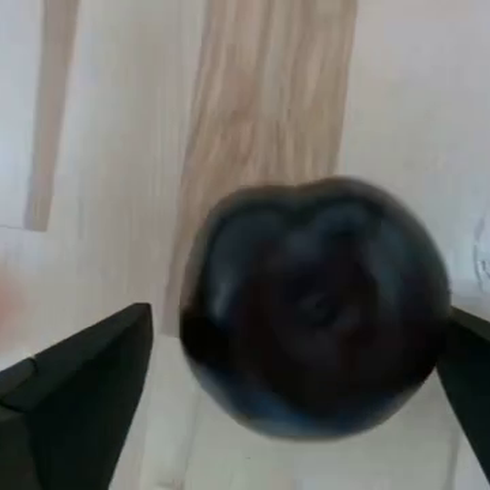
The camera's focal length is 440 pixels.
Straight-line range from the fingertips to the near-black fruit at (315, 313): 2 centimeters.
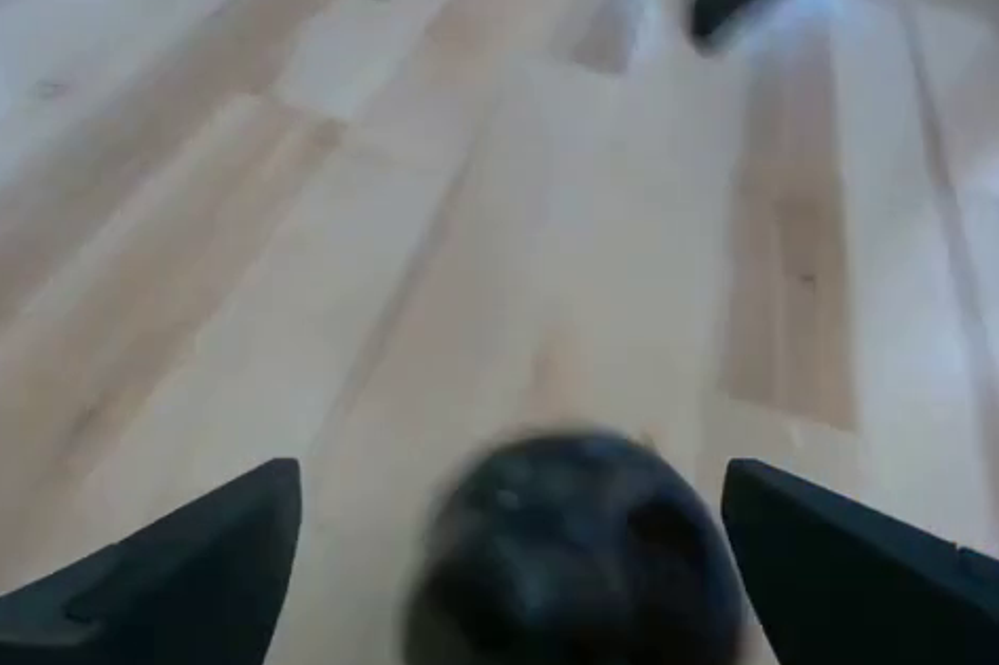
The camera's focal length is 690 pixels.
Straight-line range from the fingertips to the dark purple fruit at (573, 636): 2 centimeters.
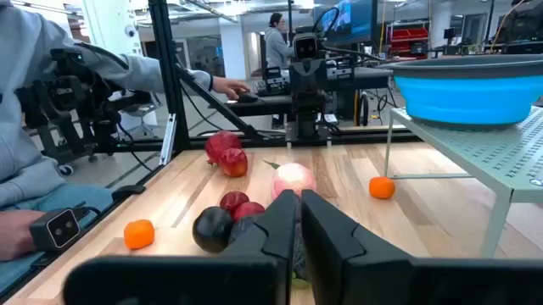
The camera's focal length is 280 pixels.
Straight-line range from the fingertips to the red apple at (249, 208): 28 centimeters.
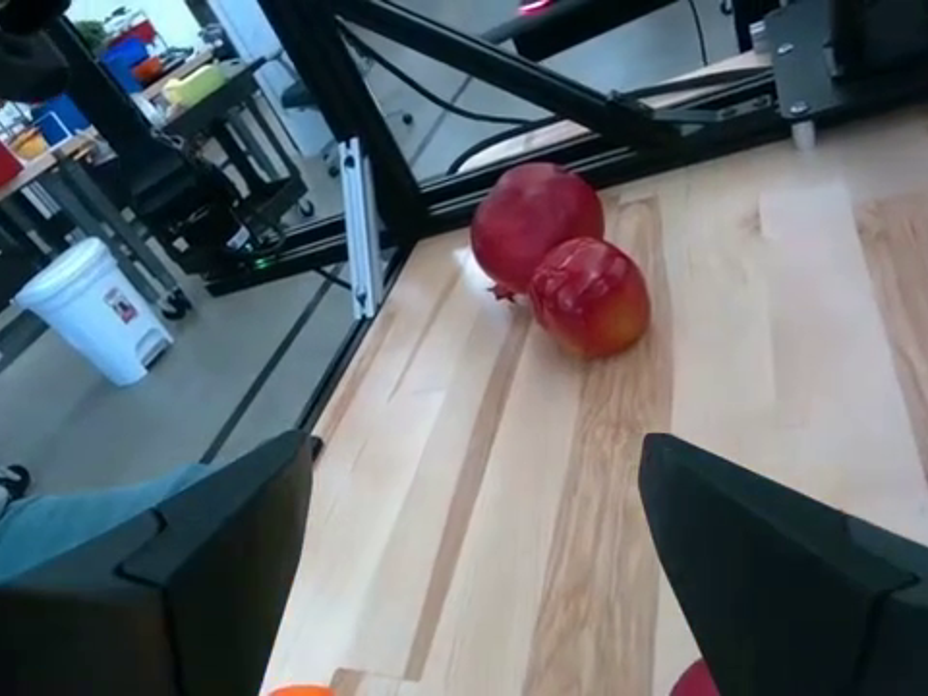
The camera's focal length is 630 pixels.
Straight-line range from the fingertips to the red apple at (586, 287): 23 centimeters.
